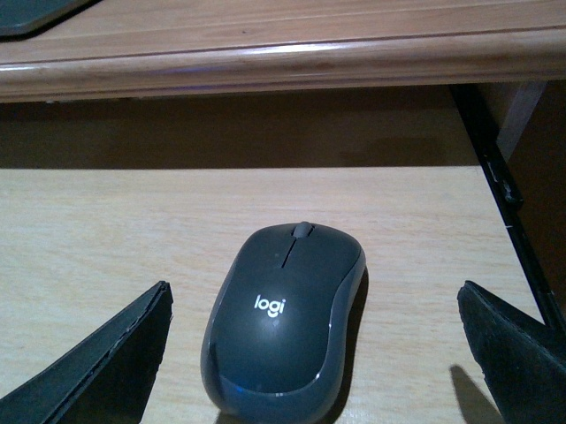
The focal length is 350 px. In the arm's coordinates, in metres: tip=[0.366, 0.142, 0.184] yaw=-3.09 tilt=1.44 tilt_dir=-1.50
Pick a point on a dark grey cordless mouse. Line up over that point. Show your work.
Dark grey cordless mouse: at (285, 318)
Spot straight below the gripper: (318, 351)
Offset right in the image: about -0.010 m
Offset up in the image: about 0.011 m
Image right, in the arm's axes = (cos(yaw), sin(yaw)) = (cos(-3.09), sin(-3.09)) = (-0.999, -0.052)
Image up, in the arm's axes = (-sin(yaw), cos(yaw)) = (0.052, -0.999)
Move = offset right * image right + offset up * image up = -0.010 * (-0.999, -0.052) + 0.011 * (0.052, -0.999) = (0.011, -0.010) m
Goal = tip + move = (0.366, 0.142) + (0.011, -0.010) = (0.377, 0.132) m
Distance to move = sqrt(0.011^2 + (-0.010)^2) = 0.015 m
Lined up before moving (within 0.02 m)? 0.015 < 0.02, so yes
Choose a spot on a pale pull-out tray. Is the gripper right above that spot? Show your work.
Pale pull-out tray: at (106, 230)
Spot straight below the gripper: (318, 351)
Offset right in the image: about -0.127 m
Offset up in the image: about 0.102 m
Image right, in the arm's axes = (cos(yaw), sin(yaw)) = (cos(-3.09), sin(-3.09)) = (-0.999, -0.052)
Image up, in the arm's axes = (-sin(yaw), cos(yaw)) = (0.052, -0.999)
Move = offset right * image right + offset up * image up = -0.127 * (-0.999, -0.052) + 0.102 * (0.052, -0.999) = (0.132, -0.095) m
Goal = tip + move = (0.366, 0.142) + (0.132, -0.095) = (0.498, 0.047) m
Distance to move = sqrt(0.132^2 + (-0.095)^2) = 0.163 m
Lined up (within 0.02 m)? 0.163 >= 0.02, so no
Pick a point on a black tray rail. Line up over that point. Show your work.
Black tray rail: at (504, 194)
Spot straight below the gripper: (318, 351)
Offset right in the image: about 0.108 m
Offset up in the image: about 0.095 m
Image right, in the arm's axes = (cos(yaw), sin(yaw)) = (cos(-3.09), sin(-3.09)) = (-0.999, -0.052)
Image up, in the arm's axes = (-sin(yaw), cos(yaw)) = (0.052, -0.999)
Move = offset right * image right + offset up * image up = 0.108 * (-0.999, -0.052) + 0.095 * (0.052, -0.999) = (-0.103, -0.101) m
Goal = tip + move = (0.366, 0.142) + (-0.103, -0.101) = (0.263, 0.041) m
Distance to move = sqrt((-0.103)^2 + (-0.101)^2) = 0.144 m
Lined up before moving (within 0.02 m)? 0.144 >= 0.02, so no
